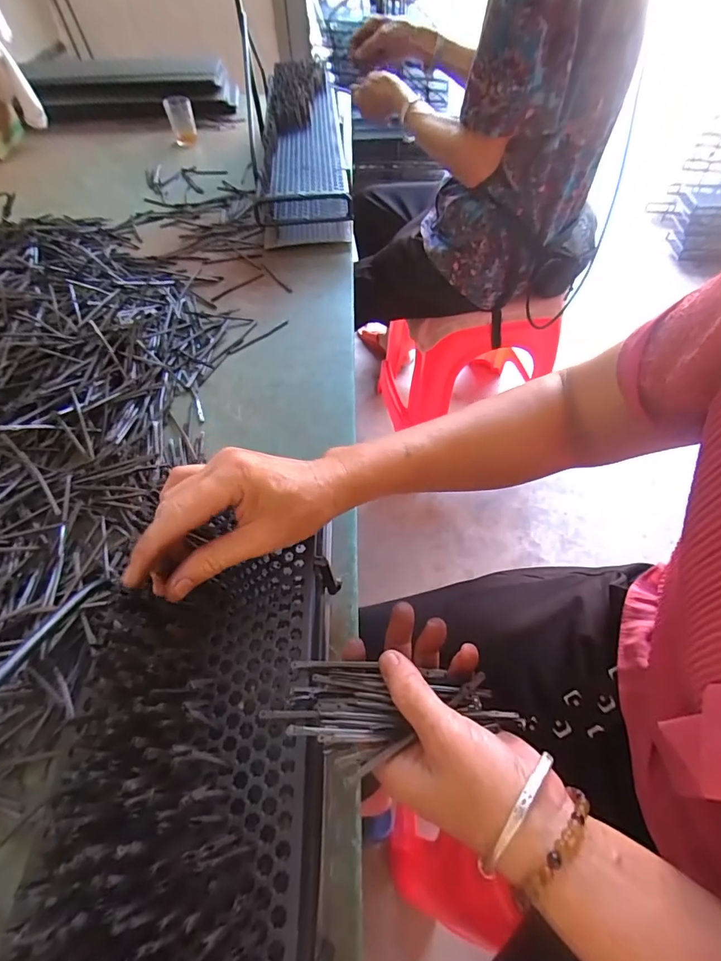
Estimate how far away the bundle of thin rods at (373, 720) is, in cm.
25.3
